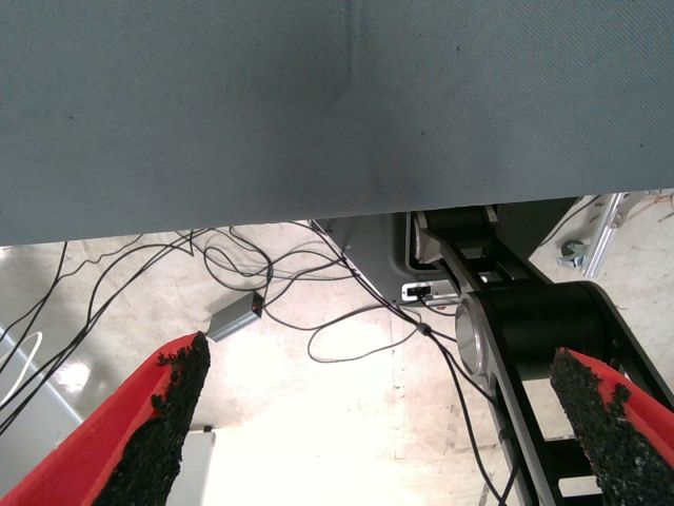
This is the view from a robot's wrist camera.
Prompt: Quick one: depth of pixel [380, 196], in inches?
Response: 8.3 inches

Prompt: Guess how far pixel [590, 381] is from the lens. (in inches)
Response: 3.3 inches

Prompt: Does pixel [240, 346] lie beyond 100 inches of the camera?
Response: No

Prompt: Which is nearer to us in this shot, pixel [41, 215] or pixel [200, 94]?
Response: Pixel [200, 94]

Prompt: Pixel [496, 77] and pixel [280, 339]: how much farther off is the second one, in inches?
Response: 53.5 inches

